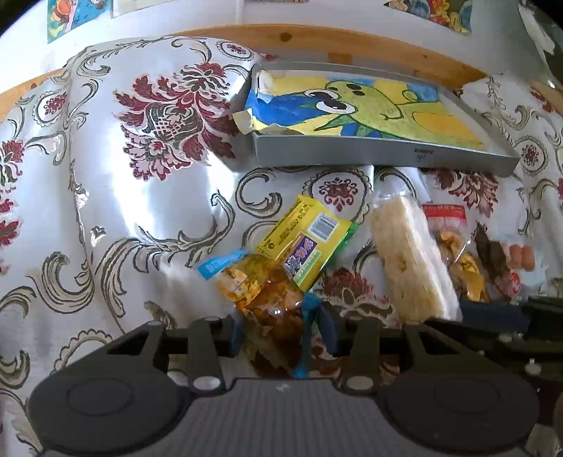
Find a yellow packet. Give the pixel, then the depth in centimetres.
(306, 239), 19.5 centimeters
